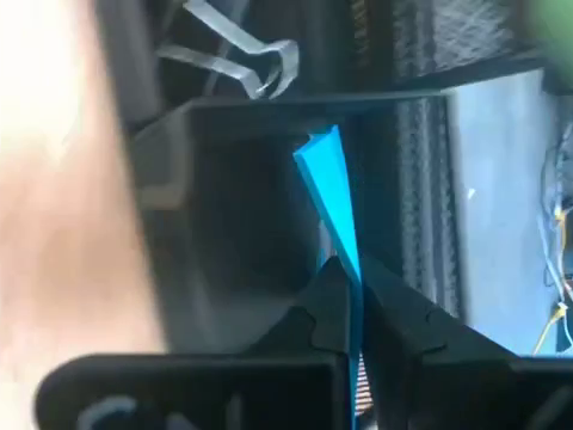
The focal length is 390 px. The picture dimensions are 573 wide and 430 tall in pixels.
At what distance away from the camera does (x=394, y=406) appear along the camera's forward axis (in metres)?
0.06

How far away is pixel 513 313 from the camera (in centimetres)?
206.0

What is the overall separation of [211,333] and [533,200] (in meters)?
2.43

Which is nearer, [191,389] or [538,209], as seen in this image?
[191,389]

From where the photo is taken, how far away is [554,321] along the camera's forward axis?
2364 millimetres

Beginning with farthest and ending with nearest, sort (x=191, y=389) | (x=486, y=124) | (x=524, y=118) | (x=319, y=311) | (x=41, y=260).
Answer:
(x=524, y=118) → (x=486, y=124) → (x=41, y=260) → (x=319, y=311) → (x=191, y=389)

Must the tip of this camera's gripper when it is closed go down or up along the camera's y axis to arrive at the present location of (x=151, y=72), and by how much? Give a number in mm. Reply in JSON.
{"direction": "up", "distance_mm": 61}

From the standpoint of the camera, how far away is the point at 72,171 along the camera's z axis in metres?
0.12

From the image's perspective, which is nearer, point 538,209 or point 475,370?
point 475,370

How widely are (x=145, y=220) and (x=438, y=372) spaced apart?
10.4 cm

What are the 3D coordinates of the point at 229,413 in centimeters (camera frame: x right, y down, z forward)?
(-0.5, 1.9, 3.7)

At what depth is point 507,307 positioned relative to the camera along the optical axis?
2.02 meters

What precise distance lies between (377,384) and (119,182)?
9.6 centimetres

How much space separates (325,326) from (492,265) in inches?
83.54

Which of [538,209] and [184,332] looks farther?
[538,209]

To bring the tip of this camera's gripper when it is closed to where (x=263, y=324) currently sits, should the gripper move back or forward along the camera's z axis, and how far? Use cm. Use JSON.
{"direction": "forward", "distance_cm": 4.4}

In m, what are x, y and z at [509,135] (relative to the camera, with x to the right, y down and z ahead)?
(1.142, -0.407, 1.930)

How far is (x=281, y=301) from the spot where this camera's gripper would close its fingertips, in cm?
5.3

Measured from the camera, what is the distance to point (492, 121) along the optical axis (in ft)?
5.99

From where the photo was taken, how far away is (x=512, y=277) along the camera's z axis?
6.658 feet

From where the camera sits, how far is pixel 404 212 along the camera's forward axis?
0.542 feet

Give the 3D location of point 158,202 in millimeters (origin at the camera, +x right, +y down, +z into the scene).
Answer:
(-41, -4, 126)

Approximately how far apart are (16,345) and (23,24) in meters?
0.09

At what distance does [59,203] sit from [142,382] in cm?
9.6

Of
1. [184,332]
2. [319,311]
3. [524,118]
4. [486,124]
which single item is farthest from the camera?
[524,118]

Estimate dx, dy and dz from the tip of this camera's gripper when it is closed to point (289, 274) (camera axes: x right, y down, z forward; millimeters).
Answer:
(-15, 5, 49)

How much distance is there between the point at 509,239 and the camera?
1990mm
